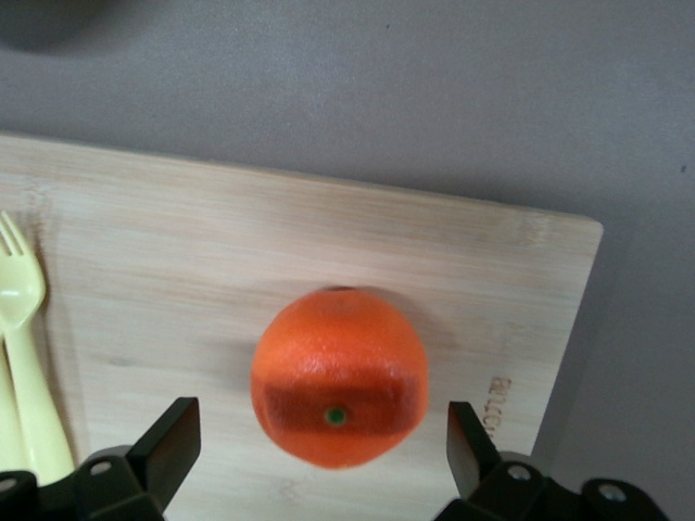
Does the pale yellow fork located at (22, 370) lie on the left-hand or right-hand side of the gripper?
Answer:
left
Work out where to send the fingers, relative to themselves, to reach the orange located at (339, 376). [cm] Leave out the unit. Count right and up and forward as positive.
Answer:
+0.6, +2.2, -0.6
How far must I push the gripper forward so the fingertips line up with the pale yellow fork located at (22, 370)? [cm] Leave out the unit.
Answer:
5.0
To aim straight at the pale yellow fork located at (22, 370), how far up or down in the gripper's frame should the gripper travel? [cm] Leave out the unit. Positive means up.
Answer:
+0.4
